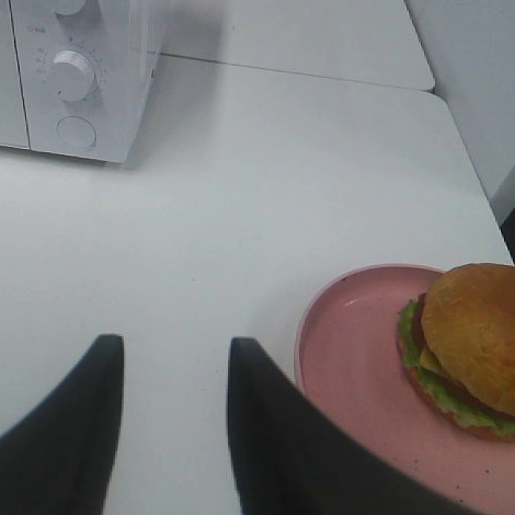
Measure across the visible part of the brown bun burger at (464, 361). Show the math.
Real span ≈ 10.3 cm
Edges: (464, 265), (464, 428)
Span in the image = 428 − 265 = 163 px
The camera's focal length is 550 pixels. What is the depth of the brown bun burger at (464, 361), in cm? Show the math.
Distance = focal length × real span / span in the image = 550 × 10.3 / 163 = 34.8 cm
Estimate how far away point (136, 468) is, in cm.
33.7
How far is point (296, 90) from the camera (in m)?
0.646
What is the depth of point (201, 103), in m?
0.617
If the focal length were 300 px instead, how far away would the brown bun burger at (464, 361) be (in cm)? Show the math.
Distance = focal length × real span / span in the image = 300 × 10.3 / 163 = 19.0 cm
